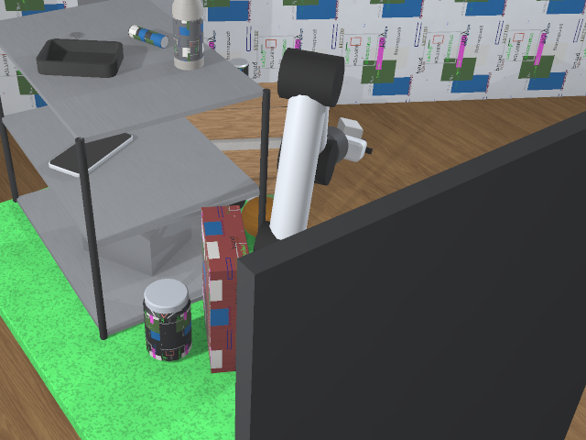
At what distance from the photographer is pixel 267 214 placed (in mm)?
1452

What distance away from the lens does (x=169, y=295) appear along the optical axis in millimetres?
1185

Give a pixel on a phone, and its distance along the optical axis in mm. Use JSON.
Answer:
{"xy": [93, 154], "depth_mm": 1341}

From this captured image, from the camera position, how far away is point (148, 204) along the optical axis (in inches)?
49.07

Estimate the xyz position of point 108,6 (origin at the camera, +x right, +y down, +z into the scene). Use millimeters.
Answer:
(-329, -380, 1420)

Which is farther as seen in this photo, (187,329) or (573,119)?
(187,329)

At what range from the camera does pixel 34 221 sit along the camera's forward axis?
4.887 ft

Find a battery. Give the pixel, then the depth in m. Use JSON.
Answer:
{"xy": [148, 36], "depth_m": 1.288}

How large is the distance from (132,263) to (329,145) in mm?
425

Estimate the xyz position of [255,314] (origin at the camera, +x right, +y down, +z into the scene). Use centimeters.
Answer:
(-2.5, 6.3, 53.6)

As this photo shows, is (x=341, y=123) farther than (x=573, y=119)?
Yes

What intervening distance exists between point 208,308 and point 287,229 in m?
0.17

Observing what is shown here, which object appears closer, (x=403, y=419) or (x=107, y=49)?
(x=403, y=419)

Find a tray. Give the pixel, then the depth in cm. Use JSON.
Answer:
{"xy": [80, 58], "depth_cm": 124.1}

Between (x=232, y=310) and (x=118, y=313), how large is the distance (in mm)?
251

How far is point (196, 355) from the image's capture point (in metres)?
1.25

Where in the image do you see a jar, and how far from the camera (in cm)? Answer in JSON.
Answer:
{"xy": [168, 320], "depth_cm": 117.7}

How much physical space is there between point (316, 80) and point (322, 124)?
0.07 metres

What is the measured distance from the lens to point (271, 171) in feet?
8.88

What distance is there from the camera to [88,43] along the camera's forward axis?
125.1 cm

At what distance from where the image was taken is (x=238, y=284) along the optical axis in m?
0.54
